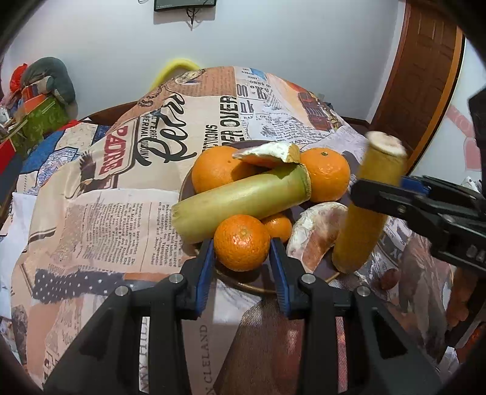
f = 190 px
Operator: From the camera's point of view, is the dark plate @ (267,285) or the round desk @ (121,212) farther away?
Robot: The round desk
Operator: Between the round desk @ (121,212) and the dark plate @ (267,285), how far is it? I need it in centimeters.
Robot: 15.1 centimeters
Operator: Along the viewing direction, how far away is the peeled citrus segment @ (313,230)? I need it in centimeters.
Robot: 15.7 centimeters
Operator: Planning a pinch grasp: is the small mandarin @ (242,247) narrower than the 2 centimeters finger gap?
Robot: No
